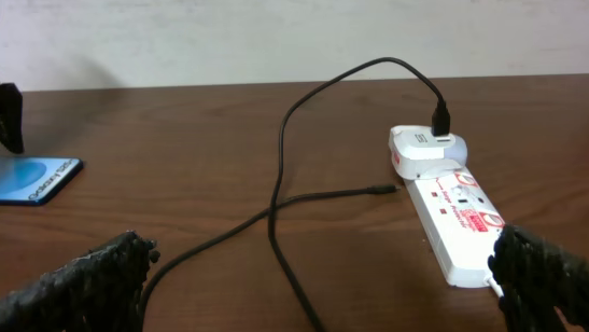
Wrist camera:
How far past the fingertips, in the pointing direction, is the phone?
253 millimeters
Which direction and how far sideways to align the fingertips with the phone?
left by 333 millimeters
